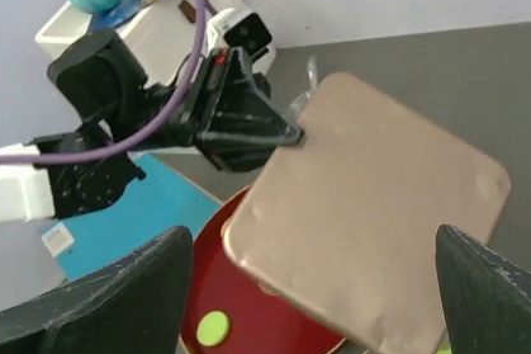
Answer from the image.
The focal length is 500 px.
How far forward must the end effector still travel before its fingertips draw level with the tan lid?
12.7 cm
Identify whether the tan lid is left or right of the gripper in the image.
right
